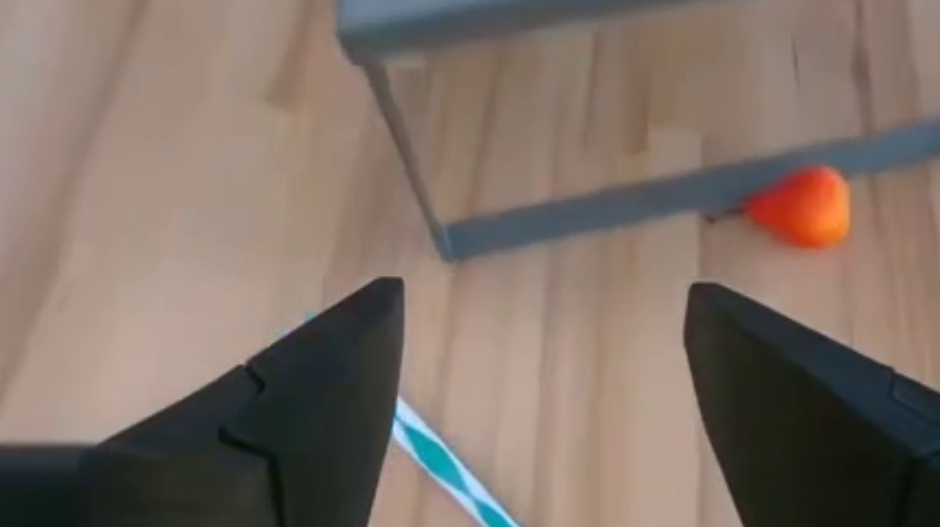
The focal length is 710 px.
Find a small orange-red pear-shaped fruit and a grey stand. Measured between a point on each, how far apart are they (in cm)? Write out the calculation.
Small orange-red pear-shaped fruit: pixel (798, 209), depth ≈ 25.8 cm
Grey stand: pixel (710, 189), depth ≈ 28.3 cm
Offset in the image plane ≈ 2.6 cm
Depth offset = 28.3 − 25.8 = 2.5 cm
Total distance = √(offset in the image plane² + depth offset²) = √(2.6² + 2.5²) = 3.6 cm
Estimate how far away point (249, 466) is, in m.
0.055
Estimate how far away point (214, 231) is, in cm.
28.4
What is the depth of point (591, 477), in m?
0.246
